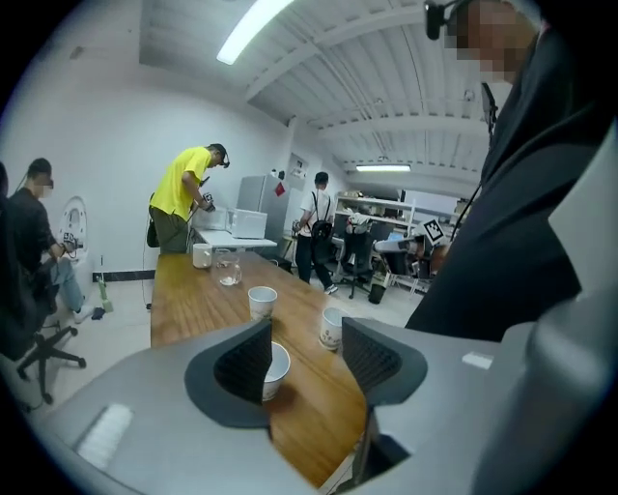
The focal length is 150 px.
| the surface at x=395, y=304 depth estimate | 211 cm |
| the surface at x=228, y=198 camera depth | 185 cm |
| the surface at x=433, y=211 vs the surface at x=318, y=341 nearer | the surface at x=318, y=341 |
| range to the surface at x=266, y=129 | 197 cm |
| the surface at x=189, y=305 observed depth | 34 cm |
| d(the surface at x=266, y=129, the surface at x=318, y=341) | 281 cm |
